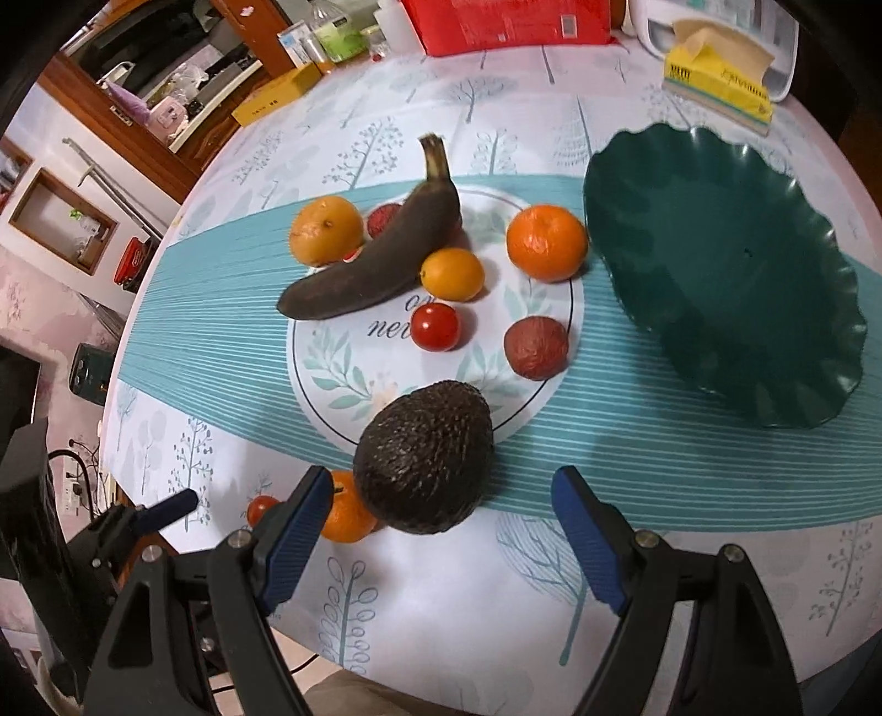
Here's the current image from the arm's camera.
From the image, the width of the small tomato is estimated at 0.03 m.
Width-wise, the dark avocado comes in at 0.06 m.
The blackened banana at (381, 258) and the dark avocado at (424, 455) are 0.11 m apart.
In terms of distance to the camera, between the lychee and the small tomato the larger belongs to the small tomato.
